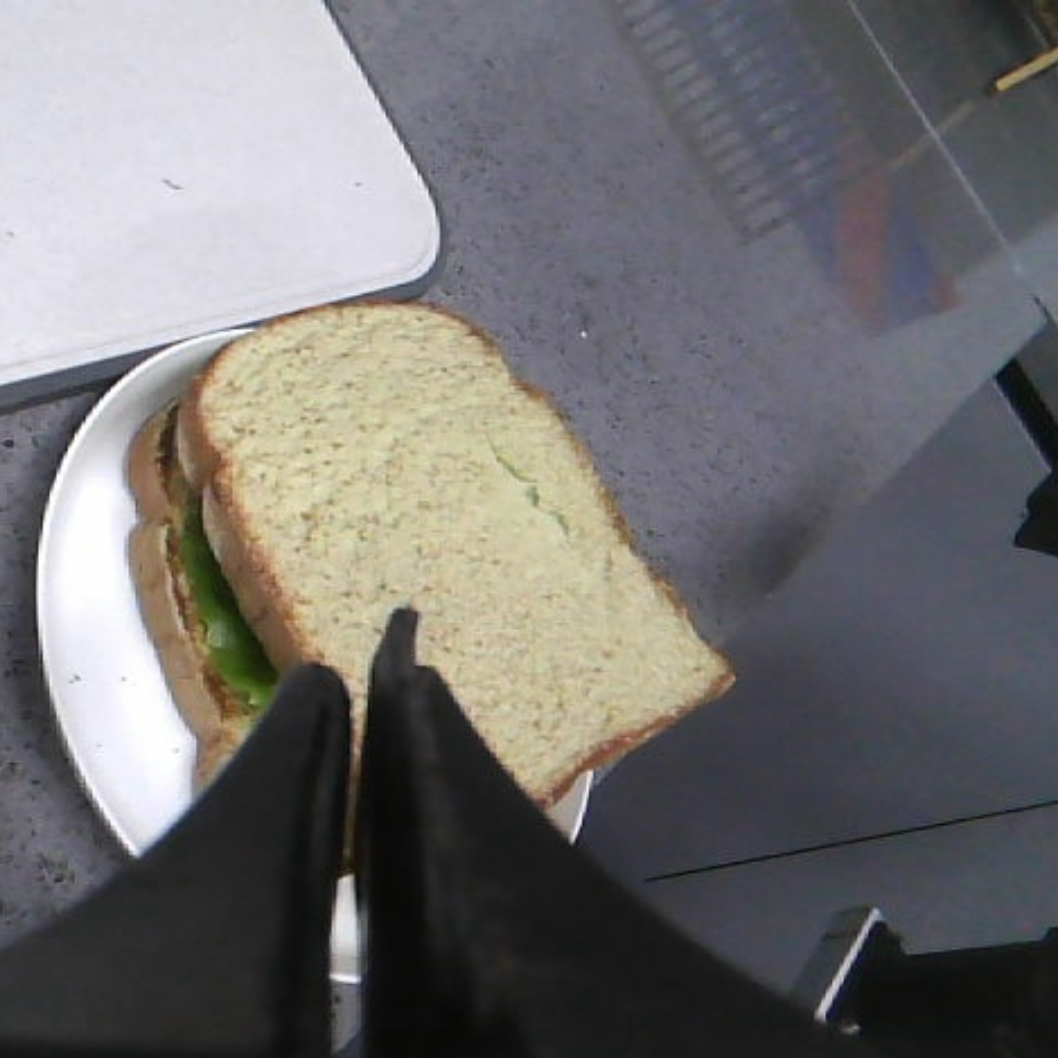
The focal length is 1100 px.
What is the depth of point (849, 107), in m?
0.803
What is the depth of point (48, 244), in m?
0.314
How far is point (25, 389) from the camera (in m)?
0.290
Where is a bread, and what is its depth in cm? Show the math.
Location: (362, 450)
Edge pixels: (183, 709), (583, 447)
Size in the image = sqrt((583 - 183)^2 + (709 - 447)^2) = 478 px
Physical size: about 13.3 cm
Depth = focal length * physical size / size in the image = 1100 * 13.3 / 478 = 30.6 cm
